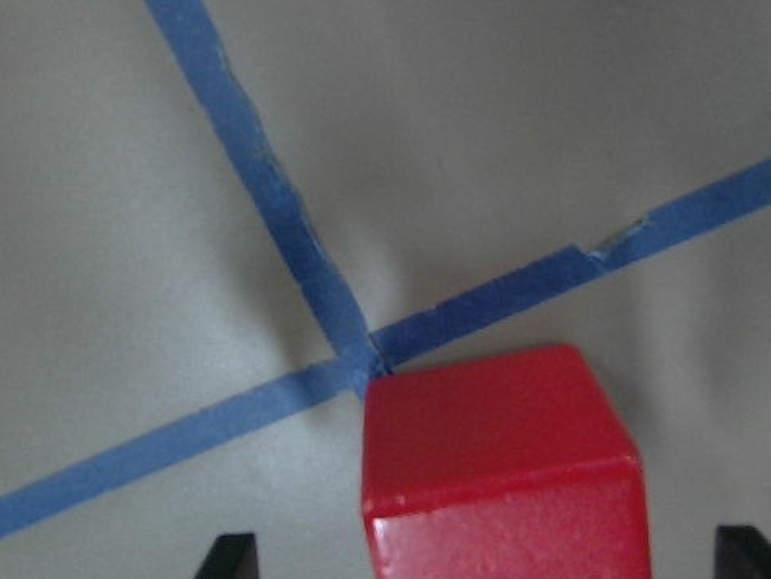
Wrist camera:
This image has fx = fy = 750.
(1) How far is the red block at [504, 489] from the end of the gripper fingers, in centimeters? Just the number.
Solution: 4.0
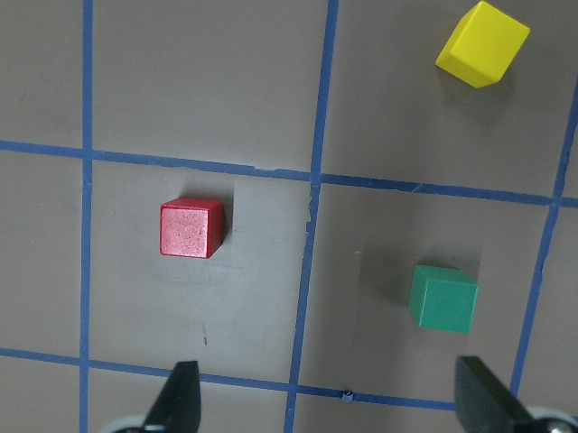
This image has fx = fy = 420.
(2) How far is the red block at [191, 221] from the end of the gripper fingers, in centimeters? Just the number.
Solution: 25.7
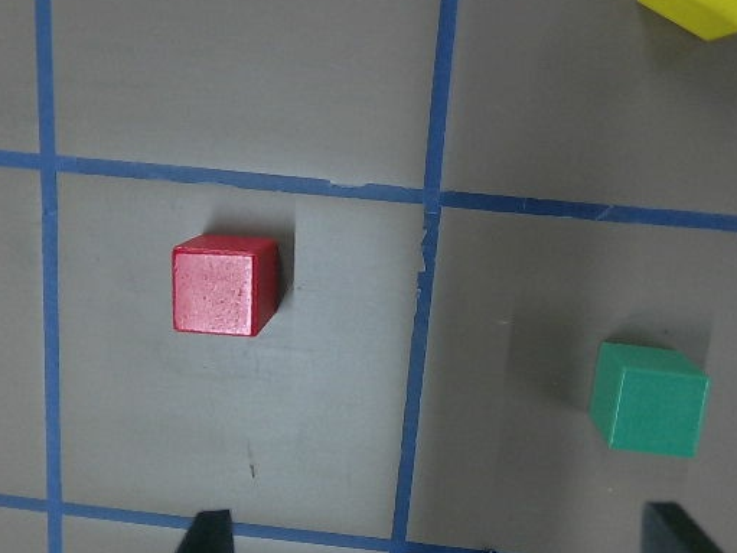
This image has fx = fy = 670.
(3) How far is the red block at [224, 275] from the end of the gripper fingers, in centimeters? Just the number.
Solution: 23.5
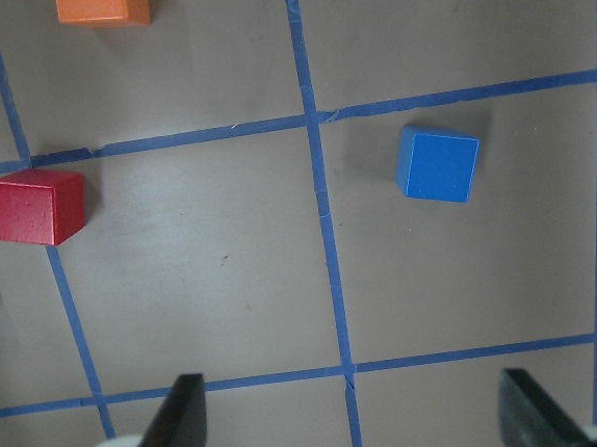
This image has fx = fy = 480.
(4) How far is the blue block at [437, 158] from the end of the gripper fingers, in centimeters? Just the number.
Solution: 23.0
